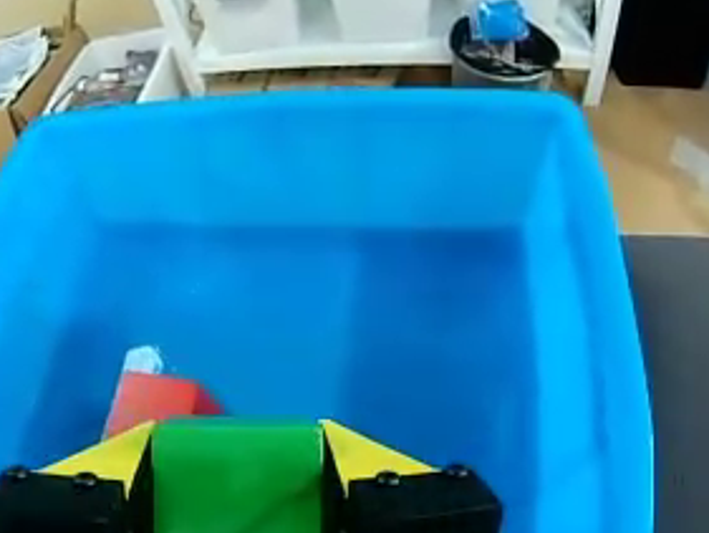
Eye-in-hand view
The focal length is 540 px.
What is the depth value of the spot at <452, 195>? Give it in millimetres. 212 millimetres
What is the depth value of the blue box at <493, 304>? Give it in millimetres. 207 millimetres
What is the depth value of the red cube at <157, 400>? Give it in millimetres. 162 millimetres
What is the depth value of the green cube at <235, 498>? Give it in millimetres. 94 millimetres
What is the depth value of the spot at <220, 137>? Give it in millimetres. 197 millimetres
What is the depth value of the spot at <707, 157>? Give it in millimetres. 1222 millimetres
